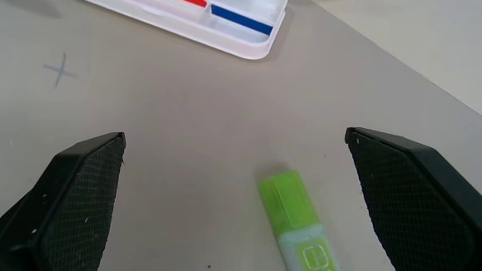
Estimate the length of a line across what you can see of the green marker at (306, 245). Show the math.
True size ~ 2.5 cm
Opposite edges: (283, 256), (326, 238)
Size in pixels = sqrt((326 - 283)**2 + (256 - 238)**2) = 47 px
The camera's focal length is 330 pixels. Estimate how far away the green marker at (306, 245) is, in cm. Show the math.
Depth = focal length * true size / size in pixels = 330 * 2.5 / 47 = 17.6 cm
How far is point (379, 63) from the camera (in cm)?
27.9
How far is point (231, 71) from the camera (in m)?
0.257
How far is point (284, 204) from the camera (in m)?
0.186
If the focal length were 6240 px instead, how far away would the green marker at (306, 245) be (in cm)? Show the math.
Depth = focal length * true size / size in pixels = 6240 * 2.5 / 47 = 331.9 cm
